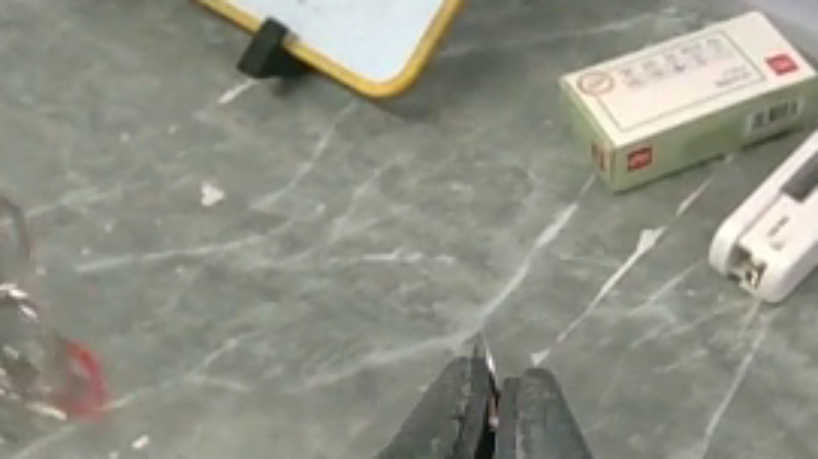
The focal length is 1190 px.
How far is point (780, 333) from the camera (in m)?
0.516
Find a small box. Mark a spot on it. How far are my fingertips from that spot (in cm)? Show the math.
Where the fingertips would meet: at (523, 380), depth ~ 14.9 cm
Small box: at (677, 104), depth ~ 55.7 cm
Ahead = object depth - fingertip depth = 55.7 - 14.9 = 40.8 cm
Right of the fingertips ~ 6.4 cm
Down from the fingertips ~ -8.3 cm
Distance = sqrt(ahead**2 + right**2 + down**2) = sqrt(40.8**2 + 6.4**2 + (-8.3)**2) = 42.1 cm
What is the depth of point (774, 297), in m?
0.517
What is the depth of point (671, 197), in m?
0.567
